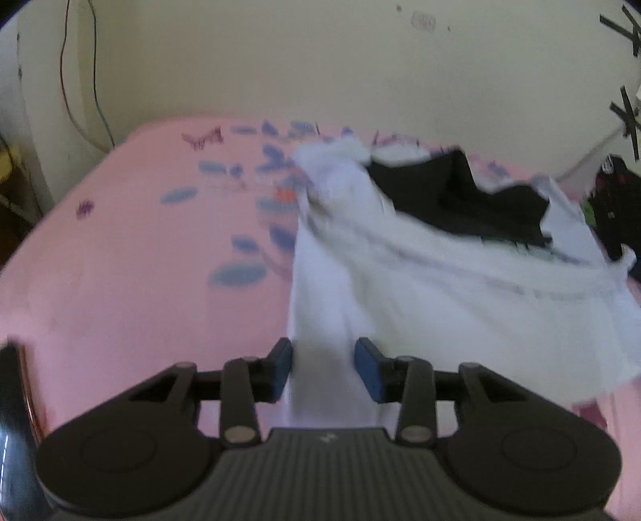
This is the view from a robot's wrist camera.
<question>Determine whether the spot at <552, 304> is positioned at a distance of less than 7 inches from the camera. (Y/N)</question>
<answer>N</answer>
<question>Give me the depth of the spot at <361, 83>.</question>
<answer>14.2 inches</answer>
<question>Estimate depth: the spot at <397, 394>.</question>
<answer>3.8 inches</answer>
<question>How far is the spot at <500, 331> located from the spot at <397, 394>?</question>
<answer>5.9 inches</answer>
